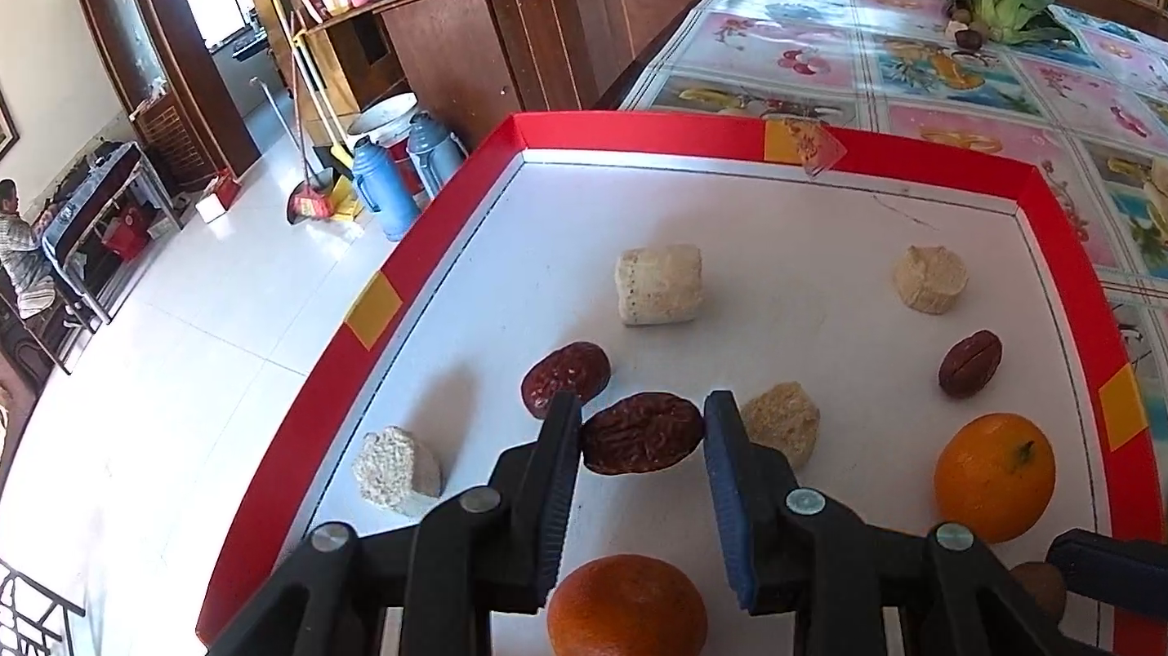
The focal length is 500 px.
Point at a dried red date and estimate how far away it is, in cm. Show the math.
Location: (651, 430)
Edge pixels: (632, 396), (651, 471)
Apparent size = √((651 − 632)² + (471 − 396)²) = 77 px
Actual size ≈ 1.9 cm
Distance = focal length × actual size / apparent size = 500 × 1.9 / 77 = 12.3 cm
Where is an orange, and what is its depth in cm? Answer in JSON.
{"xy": [996, 471], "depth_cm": 8.7}
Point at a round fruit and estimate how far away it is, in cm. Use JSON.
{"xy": [628, 618], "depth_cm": 7.9}
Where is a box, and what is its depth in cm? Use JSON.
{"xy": [216, 198], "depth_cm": 203.9}
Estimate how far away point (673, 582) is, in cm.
8.6
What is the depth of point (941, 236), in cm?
17.9
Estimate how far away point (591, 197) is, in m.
0.215
